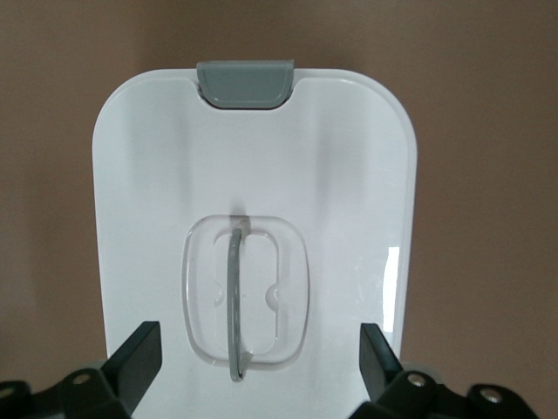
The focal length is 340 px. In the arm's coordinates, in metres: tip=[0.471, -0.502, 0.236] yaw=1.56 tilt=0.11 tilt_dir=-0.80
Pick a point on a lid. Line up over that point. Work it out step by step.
Lid: at (174, 175)
Where the gripper would land: (277, 277)
Error right in the picture ≈ -0.072 m
Error up in the picture ≈ 0.077 m
Picture right, in the arm's axes = (cos(yaw), sin(yaw)) = (cos(1.56), sin(1.56)) = (0.011, 1.000)
Picture up, in the arm's axes = (-sin(yaw), cos(yaw)) = (-1.000, 0.011)
Move = error right × picture right + error up × picture up = -0.072 × (0.011, 1.000) + 0.077 × (-1.000, 0.011) = (-0.078, -0.071) m
New position = tip + move = (0.471, -0.502) + (-0.078, -0.071) = (0.393, -0.573) m
Length of the move = √((-0.078)² + (-0.071)²) = 0.105 m
Lined up already (within 0.02 m)? 0.105 ≥ 0.02, so no
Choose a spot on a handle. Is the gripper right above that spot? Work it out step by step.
Handle: at (236, 305)
Where the gripper would land: (277, 277)
Error right in the picture ≈ -0.032 m
Error up in the picture ≈ -0.021 m
Picture right, in the arm's axes = (cos(yaw), sin(yaw)) = (cos(1.56), sin(1.56)) = (0.011, 1.000)
Picture up, in the arm's axes = (-sin(yaw), cos(yaw)) = (-1.000, 0.011)
Move = error right × picture right + error up × picture up = -0.032 × (0.011, 1.000) + (-0.021) × (-1.000, 0.011) = (0.021, -0.032) m
New position = tip + move = (0.471, -0.502) + (0.021, -0.032) = (0.492, -0.534) m
Length of the move = √(0.021² + (-0.032)²) = 0.038 m
Lined up (within 0.02 m)? 0.038 ≥ 0.02, so no
